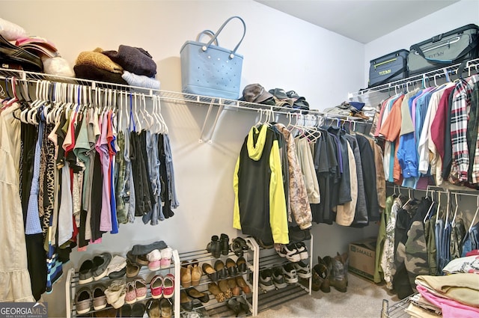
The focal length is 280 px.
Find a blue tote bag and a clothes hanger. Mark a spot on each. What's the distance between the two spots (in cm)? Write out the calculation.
Blue tote bag: at (212, 66), depth ≈ 181.0 cm
Clothes hanger: at (161, 117), depth ≈ 174.2 cm
Gap in the image plane ≈ 46.1 cm
Depth gap = 181.0 - 174.2 = 6.8 cm
Straight-line distance = sqrt(gap in the image plane^2 + depth gap^2) = sqrt(46.1^2 + 6.8^2) = 46.6 cm
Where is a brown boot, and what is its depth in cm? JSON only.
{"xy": [338, 274], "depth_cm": 234.8}
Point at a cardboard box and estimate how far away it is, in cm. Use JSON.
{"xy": [363, 257], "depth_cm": 257.1}
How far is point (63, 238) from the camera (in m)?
1.36
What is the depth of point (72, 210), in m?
1.40
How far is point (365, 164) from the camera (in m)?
2.21
